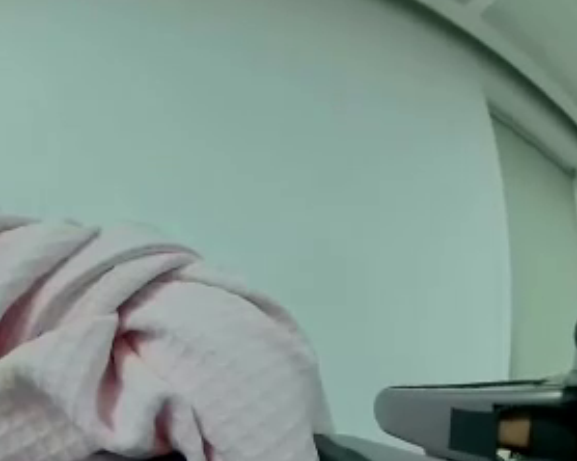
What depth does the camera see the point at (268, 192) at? 88.3 cm.
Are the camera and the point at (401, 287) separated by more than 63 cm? Yes.
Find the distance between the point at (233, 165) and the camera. 86.5 cm.
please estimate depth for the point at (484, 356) 108.3 cm.
